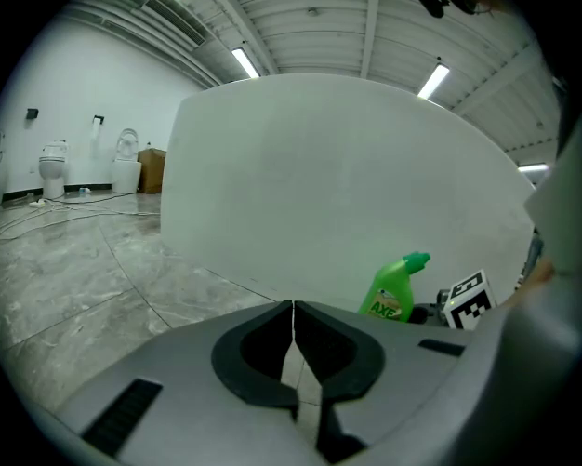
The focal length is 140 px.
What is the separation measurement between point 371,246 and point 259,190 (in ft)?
0.87

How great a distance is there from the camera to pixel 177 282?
31.1 cm

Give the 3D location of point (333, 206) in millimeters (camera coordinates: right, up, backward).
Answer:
(84, 52, -269)

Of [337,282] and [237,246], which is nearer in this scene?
[337,282]

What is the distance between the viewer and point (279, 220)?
30.5 cm

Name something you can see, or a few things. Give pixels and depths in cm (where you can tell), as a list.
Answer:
- toilet (52, 166)
- bottle (396, 290): 18.3 cm
- brown box (150, 169)

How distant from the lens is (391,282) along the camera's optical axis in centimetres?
18.9

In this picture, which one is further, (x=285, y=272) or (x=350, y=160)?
(x=285, y=272)

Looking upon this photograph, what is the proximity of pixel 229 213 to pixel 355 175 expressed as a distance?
30.2cm

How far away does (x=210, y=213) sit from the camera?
35.6cm

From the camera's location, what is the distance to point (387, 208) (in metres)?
0.24

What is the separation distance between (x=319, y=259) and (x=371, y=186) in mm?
183

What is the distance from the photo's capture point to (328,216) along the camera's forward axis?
27.4cm

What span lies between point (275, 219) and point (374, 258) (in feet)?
0.74

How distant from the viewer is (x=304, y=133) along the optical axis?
25.4cm

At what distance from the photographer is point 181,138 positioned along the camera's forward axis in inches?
13.67

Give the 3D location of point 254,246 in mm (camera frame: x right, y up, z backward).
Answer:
(-89, -32, -334)

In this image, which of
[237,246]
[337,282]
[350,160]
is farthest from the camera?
[237,246]
